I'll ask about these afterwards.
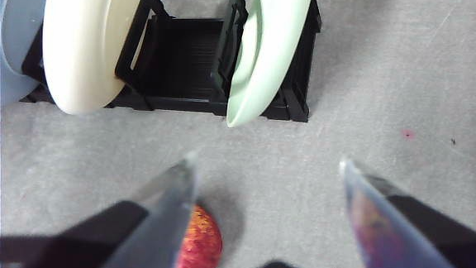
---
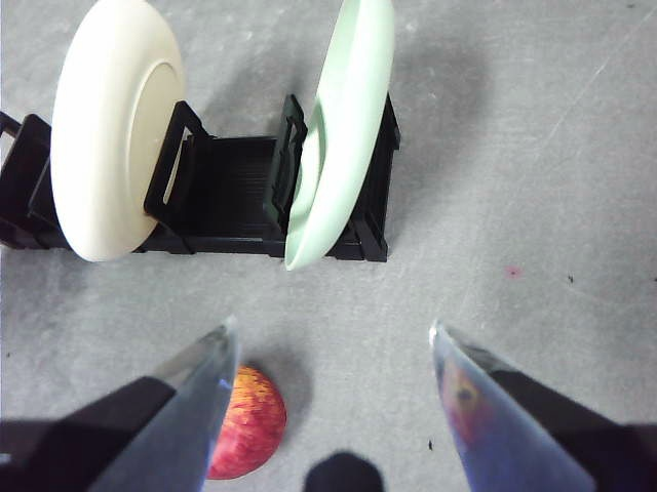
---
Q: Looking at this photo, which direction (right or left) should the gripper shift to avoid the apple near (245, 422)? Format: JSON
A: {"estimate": "right"}
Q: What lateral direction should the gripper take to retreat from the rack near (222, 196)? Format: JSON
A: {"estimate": "right"}
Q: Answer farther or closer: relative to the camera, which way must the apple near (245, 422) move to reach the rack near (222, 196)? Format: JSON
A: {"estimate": "farther"}
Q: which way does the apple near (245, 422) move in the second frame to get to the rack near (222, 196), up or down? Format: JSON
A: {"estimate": "up"}
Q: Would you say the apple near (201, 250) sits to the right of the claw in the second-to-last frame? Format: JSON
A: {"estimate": false}
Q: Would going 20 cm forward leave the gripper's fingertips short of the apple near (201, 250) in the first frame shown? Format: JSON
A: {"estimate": false}
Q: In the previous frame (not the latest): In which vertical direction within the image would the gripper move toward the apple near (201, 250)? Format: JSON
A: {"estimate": "down"}
